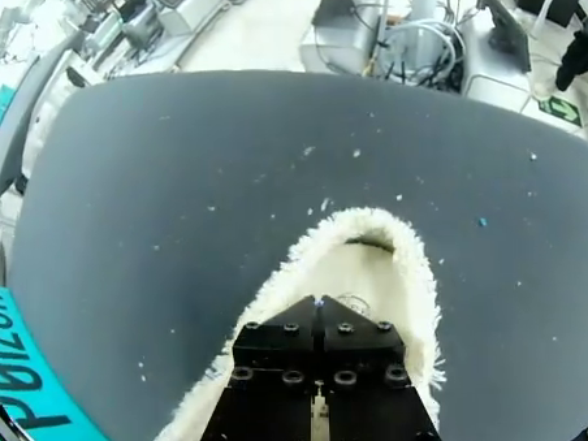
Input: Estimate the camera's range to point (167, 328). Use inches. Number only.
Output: 6.7
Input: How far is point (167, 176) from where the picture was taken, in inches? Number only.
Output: 8.0
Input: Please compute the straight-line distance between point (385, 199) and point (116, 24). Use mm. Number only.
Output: 3151
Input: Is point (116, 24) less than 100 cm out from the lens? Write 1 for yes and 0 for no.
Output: 0
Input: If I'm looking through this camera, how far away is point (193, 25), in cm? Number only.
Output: 132.8
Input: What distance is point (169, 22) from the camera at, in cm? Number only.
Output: 128.7
